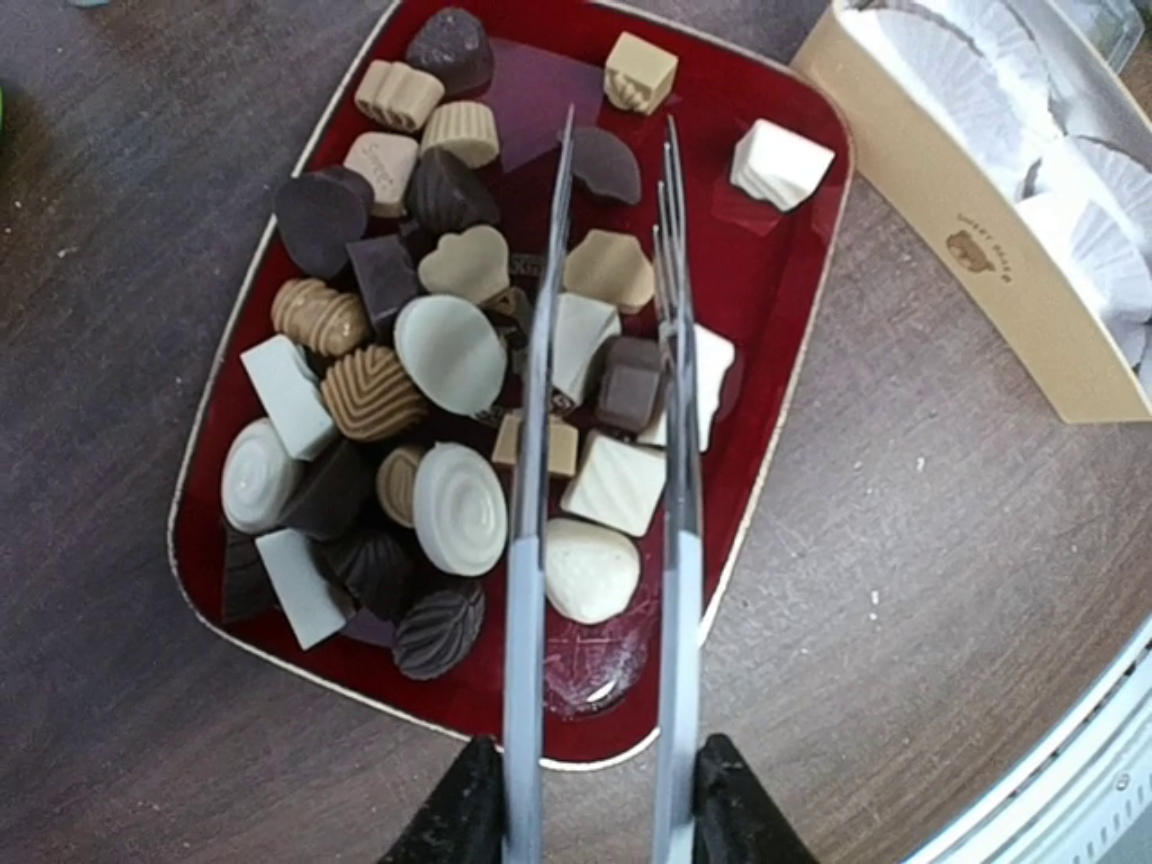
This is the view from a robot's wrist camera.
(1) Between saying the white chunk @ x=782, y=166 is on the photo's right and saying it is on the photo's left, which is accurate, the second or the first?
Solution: the first
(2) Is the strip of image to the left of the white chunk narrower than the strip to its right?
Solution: no
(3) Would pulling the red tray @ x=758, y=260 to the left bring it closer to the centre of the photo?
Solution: yes
